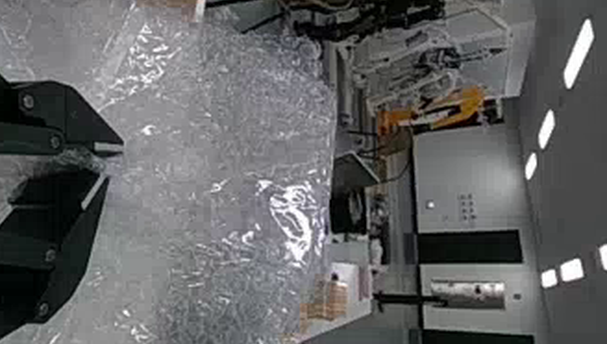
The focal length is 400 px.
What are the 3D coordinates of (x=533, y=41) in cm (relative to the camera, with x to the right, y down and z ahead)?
(405.2, -230.6, 722.9)

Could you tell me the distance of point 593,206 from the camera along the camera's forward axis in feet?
17.288

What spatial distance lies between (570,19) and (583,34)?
688mm

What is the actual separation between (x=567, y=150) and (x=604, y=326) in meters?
2.430

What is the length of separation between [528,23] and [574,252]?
3646 millimetres

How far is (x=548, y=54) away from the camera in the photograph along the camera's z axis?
654.0cm

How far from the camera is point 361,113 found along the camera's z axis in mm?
5349

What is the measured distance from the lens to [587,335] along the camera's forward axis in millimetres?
6026

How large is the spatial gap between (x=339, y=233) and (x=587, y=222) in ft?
17.681

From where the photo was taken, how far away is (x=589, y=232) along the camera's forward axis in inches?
218.06

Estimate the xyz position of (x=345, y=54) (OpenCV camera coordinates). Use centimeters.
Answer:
(47.9, -137.9, 472.7)

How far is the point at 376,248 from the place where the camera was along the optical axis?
1.476 meters

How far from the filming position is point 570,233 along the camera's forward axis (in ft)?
21.014

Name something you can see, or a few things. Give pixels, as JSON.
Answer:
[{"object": "bubble wrap", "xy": [237, 161]}]

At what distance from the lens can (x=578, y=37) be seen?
5.039m
